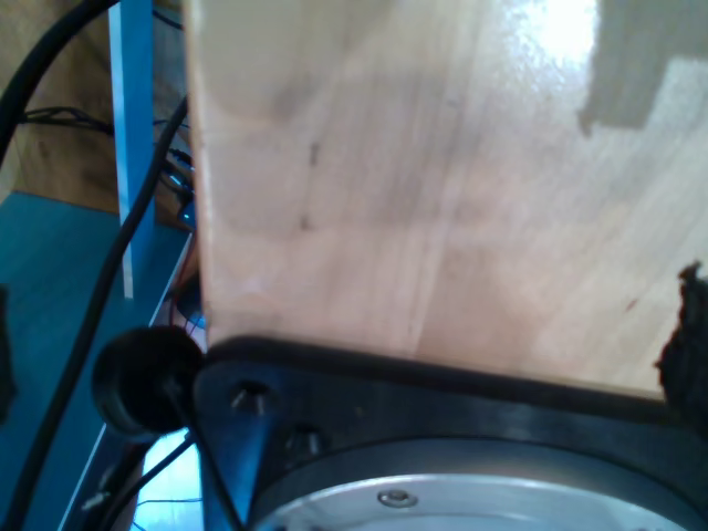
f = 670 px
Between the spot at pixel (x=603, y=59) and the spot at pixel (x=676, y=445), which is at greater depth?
The spot at pixel (x=676, y=445)
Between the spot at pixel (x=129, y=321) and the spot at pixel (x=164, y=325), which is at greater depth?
The spot at pixel (x=129, y=321)
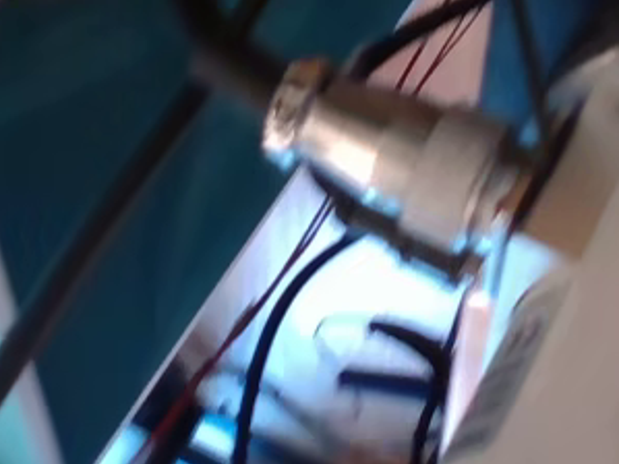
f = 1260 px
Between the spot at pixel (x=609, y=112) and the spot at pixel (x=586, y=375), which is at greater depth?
The spot at pixel (x=609, y=112)
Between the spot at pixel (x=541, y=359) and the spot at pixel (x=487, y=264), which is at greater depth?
The spot at pixel (x=487, y=264)
